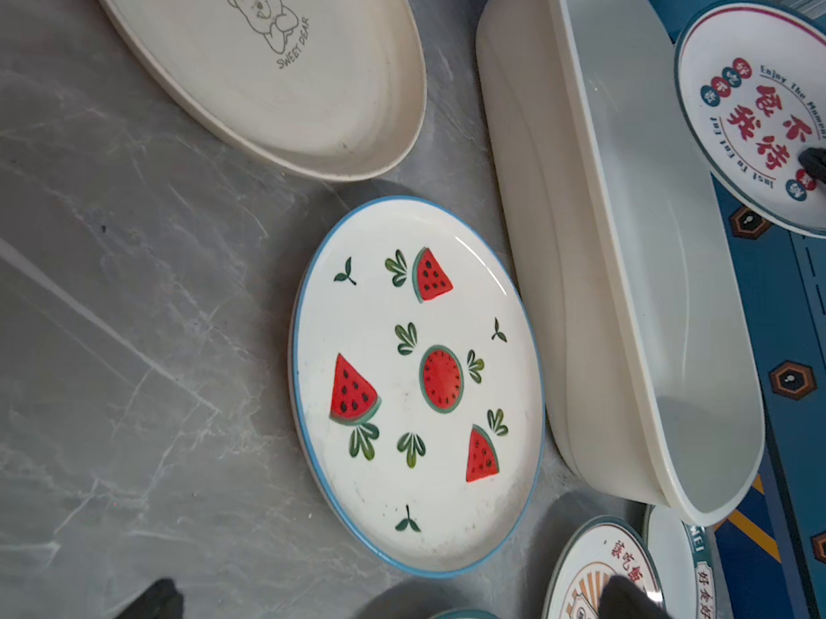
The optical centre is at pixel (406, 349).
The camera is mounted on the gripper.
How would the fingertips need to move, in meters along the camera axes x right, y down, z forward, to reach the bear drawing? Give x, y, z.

(-0.067, -0.223, 0.160)

